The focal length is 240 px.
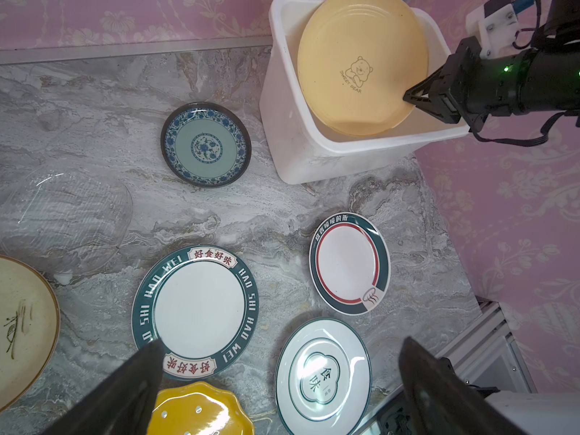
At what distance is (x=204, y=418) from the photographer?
34.9cm

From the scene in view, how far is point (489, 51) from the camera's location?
0.312 meters

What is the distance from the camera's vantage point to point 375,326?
0.487 meters

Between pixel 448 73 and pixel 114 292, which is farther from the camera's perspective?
pixel 114 292

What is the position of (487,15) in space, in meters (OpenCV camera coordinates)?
(0.248, -0.238, 0.313)

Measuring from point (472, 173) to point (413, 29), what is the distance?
13.98 inches

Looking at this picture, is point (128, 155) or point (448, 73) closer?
point (448, 73)

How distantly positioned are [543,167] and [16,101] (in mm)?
897

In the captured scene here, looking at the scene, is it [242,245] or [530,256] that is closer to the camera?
[242,245]

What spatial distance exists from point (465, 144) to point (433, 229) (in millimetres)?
194

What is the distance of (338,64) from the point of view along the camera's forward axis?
381mm

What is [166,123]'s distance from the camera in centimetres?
40.0

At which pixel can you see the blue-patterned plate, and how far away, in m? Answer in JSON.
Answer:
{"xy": [205, 145], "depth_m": 0.430}

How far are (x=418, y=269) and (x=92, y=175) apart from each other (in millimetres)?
638

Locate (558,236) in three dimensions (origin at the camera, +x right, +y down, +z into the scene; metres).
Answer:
(0.516, 0.033, 0.490)

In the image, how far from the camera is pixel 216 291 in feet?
1.282

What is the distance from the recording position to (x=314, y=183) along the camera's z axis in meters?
0.499

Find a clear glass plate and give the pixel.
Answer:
(67, 222)

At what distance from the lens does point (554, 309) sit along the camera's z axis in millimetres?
530
